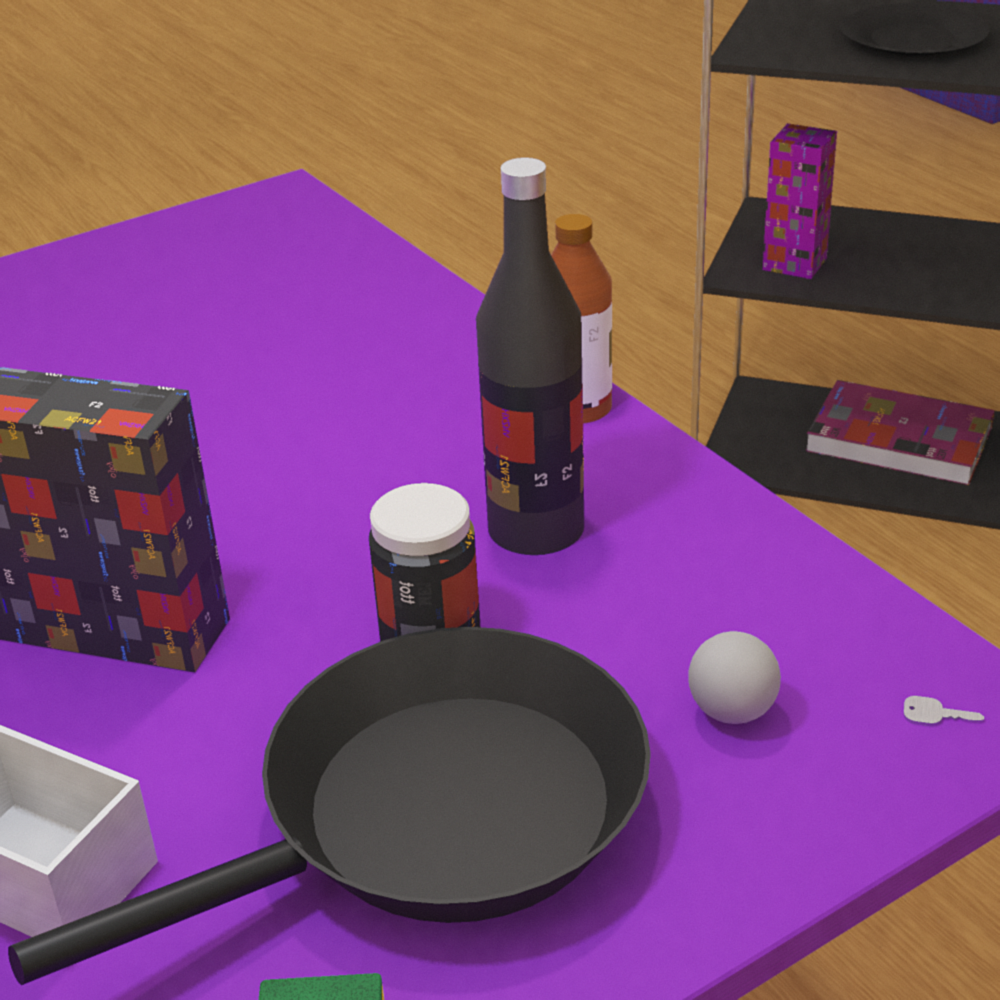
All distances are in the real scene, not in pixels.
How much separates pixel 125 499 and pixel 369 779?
24.3 cm

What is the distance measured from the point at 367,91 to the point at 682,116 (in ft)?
2.43

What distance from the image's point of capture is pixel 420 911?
36.34 inches

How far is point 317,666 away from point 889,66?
1.23m

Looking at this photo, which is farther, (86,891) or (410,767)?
(410,767)

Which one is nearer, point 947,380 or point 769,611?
point 769,611

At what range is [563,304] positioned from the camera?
1.13m

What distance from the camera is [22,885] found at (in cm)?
91.8

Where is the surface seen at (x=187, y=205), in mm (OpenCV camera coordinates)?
(-344, -324, 1771)

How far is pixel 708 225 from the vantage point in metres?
3.08

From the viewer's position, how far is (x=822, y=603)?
3.833ft

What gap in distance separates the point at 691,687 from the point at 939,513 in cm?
132.7

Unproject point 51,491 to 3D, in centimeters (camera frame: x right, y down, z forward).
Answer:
(-29.9, -0.6, 107.1)

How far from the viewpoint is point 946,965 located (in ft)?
5.46

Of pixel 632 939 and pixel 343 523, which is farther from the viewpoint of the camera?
pixel 343 523

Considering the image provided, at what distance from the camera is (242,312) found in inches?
61.63

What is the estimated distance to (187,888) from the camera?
90.0cm
